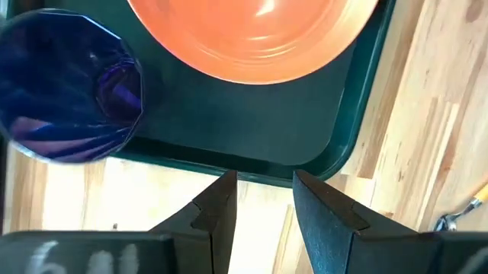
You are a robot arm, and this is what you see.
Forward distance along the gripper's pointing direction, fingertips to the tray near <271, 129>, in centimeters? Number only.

16.9

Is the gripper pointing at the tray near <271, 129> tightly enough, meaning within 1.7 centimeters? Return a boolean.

false

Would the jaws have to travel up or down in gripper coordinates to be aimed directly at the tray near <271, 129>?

down

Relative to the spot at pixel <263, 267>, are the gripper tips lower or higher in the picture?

higher

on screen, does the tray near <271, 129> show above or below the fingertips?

above

